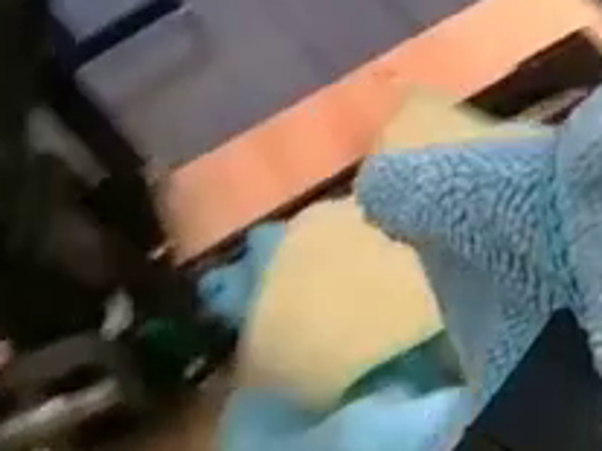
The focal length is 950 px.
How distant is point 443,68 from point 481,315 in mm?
597

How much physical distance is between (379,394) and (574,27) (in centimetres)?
36.1

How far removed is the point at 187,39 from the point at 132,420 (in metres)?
1.895

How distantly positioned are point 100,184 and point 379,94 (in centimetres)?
20.3

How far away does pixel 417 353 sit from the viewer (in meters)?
0.437

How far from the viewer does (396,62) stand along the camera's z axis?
72.2 centimetres

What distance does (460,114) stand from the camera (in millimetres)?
618

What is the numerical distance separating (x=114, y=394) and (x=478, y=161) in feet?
1.049

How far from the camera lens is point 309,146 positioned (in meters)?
0.705

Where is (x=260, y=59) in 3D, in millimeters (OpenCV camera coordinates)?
(-83, -385, 2264)

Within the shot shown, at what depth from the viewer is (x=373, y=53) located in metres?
2.125

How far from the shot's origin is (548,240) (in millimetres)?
104

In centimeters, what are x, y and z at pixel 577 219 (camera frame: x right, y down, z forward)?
(3.0, -0.1, 9.9)

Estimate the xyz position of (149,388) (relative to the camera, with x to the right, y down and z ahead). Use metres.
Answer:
(-0.087, 0.099, 0.621)

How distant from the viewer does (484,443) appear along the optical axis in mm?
72

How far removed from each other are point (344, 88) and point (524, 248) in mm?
631

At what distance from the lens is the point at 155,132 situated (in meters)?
2.231

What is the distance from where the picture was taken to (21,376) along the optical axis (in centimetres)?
39.8
